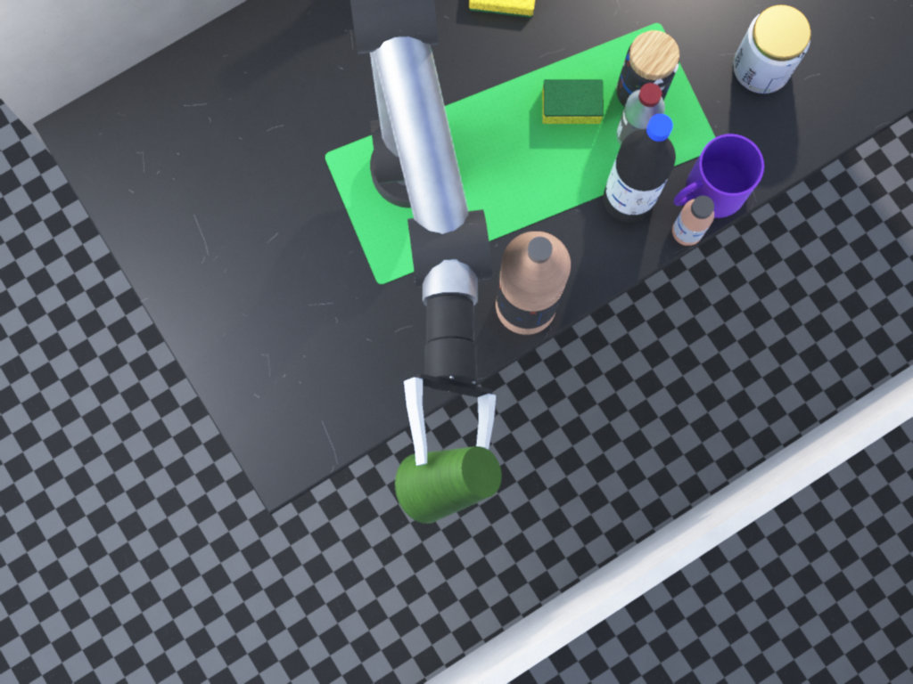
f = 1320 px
Question: closest to cam between the spot at pixel x=472, y=509 and the spot at pixel x=793, y=63?
Answer: the spot at pixel x=793, y=63

Question: Which would the camera see as farther away: the cup at x=446, y=482 or the mug at x=725, y=173?
Answer: the mug

Question: Please estimate how far the cup at x=446, y=482 lies from the spot at pixel x=67, y=72. Roughly is fine.
Answer: 0.9 m

Question: Where along the depth axis is the jar at x=648, y=64, counting from the camera? Roughly is fine.
Answer: 1.8 m

Question: How far off is the spot at pixel x=709, y=184 from whoever took this picture? Roughly is fine.
Answer: 1.8 m

Question: closest to cam between the spot at pixel x=67, y=72 and the spot at pixel x=378, y=24?
Answer: the spot at pixel x=378, y=24

